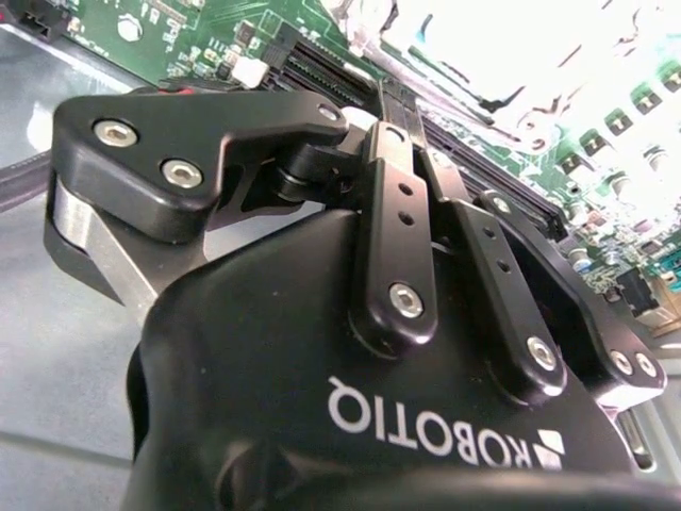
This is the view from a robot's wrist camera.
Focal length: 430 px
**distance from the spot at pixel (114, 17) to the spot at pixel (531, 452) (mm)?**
168mm

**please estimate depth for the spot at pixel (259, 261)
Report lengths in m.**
0.07m

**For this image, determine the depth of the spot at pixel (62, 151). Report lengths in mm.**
66mm

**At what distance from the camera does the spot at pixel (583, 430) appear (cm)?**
7cm

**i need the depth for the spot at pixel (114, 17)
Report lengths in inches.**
5in

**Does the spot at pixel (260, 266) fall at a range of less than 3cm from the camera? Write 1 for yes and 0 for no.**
0

